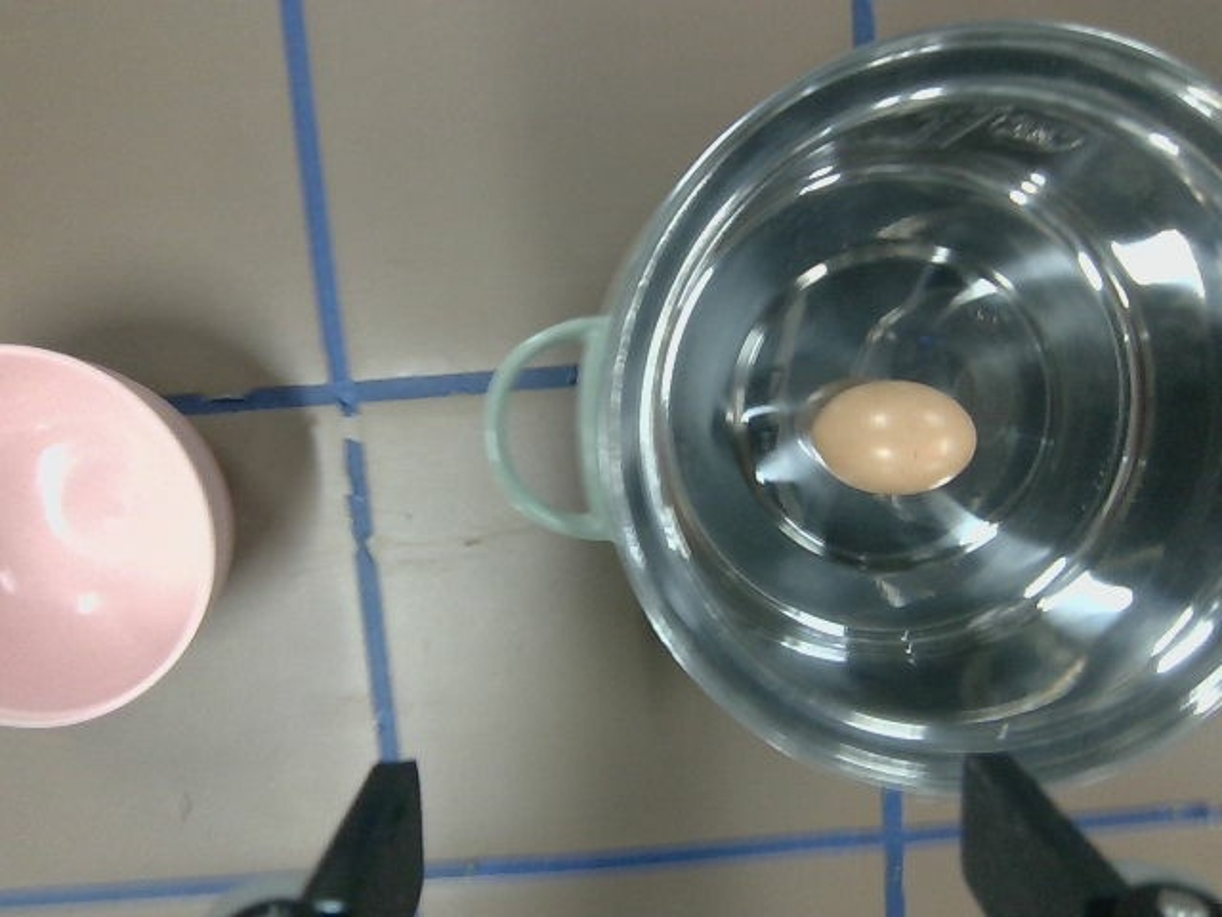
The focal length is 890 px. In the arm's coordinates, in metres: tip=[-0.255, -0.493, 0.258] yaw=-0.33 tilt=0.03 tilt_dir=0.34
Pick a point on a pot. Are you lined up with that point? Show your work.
Pot: pixel (974, 211)
Where the gripper would land: (651, 611)
Offset right in the image ≈ 0.129 m
Offset up in the image ≈ 0.132 m
Image right, in the arm's axes = (cos(yaw), sin(yaw)) = (cos(-0.33), sin(-0.33)) = (0.946, -0.324)
Image up, in the arm's axes = (-sin(yaw), cos(yaw)) = (0.324, 0.946)
Move = offset right × image right + offset up × image up = 0.129 × (0.946, -0.324) + 0.132 × (0.324, 0.946) = (0.165, 0.083) m
Target = tip + move = (-0.255, -0.493) + (0.165, 0.083) = (-0.090, -0.410) m
Length of the move = √(0.165² + 0.083²) = 0.185 m
Lined up (within 0.02 m)? 0.185 ≥ 0.02, so no
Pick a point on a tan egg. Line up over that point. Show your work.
Tan egg: pixel (892, 438)
Where the gripper would land: (651, 611)
Offset right in the image ≈ 0.091 m
Offset up in the image ≈ 0.048 m
Image right, in the arm's axes = (cos(yaw), sin(yaw)) = (cos(-0.33), sin(-0.33)) = (0.946, -0.324)
Image up, in the arm's axes = (-sin(yaw), cos(yaw)) = (0.324, 0.946)
Move = offset right × image right + offset up × image up = 0.091 × (0.946, -0.324) + 0.048 × (0.324, 0.946) = (0.102, 0.016) m
Target = tip + move = (-0.255, -0.493) + (0.102, 0.016) = (-0.153, -0.477) m
Length of the move = √(0.102² + 0.016²) = 0.103 m
Lined up to begin with (within 0.02 m)? 0.103 ≥ 0.02, so no
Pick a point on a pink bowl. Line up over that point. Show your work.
Pink bowl: pixel (117, 520)
Where the gripper would land: (651, 611)
Offset right in the image ≈ -0.234 m
Offset up in the image ≈ 0.013 m
Image right, in the arm's axes = (cos(yaw), sin(yaw)) = (cos(-0.33), sin(-0.33)) = (0.946, -0.324)
Image up, in the arm's axes = (-sin(yaw), cos(yaw)) = (0.324, 0.946)
Move = offset right × image right + offset up × image up = -0.234 × (0.946, -0.324) + 0.013 × (0.324, 0.946) = (-0.217, 0.088) m
Target = tip + move = (-0.255, -0.493) + (-0.217, 0.088) = (-0.472, -0.405) m
Length of the move = √((-0.217)² + 0.088²) = 0.234 m
Lined up to begin with (within 0.02 m)? 0.234 ≥ 0.02, so no
